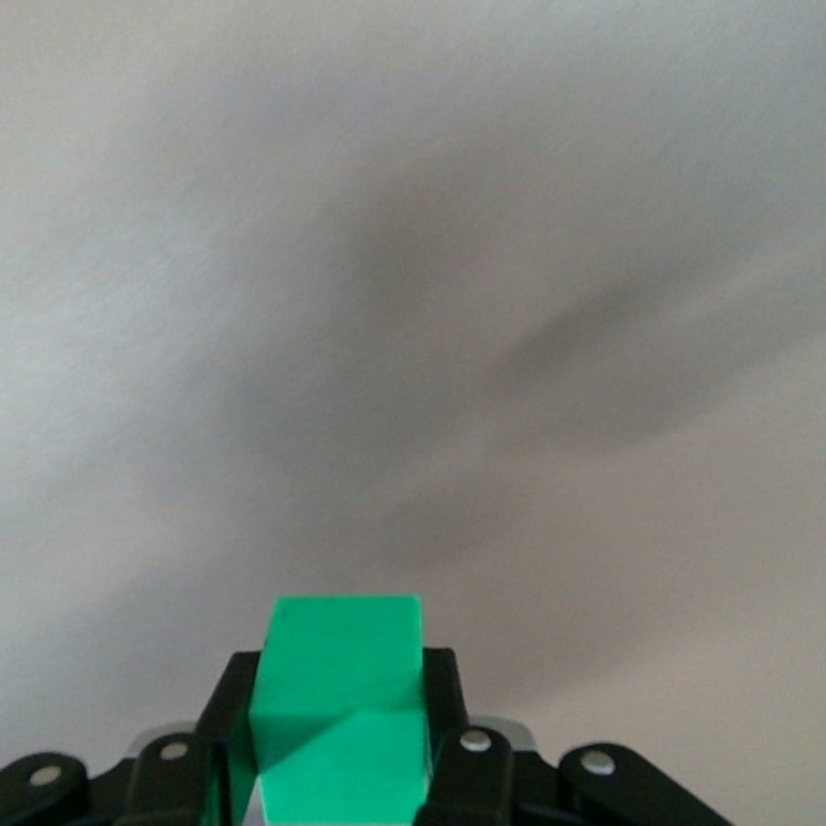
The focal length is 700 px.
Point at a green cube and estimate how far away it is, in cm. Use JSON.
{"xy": [337, 712], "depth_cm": 13.7}
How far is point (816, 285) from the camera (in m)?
0.194
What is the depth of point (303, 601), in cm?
16.7
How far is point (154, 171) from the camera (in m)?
0.203
